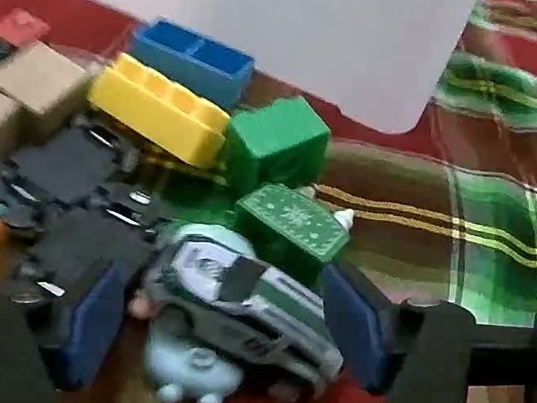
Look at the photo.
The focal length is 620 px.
left or right: which way does the yellow brick at (156,107) go to reach the toy car at (239,304)?
Right

Is the yellow brick at (156,107) narrow enough to fit between gripper fingers opened all the way to 4.1 centimeters? Yes or no?
Yes

Using the yellow brick at (156,107) as the anchor, which vertical direction in the image is the toy car at (239,304)? Answer up or down.
Down

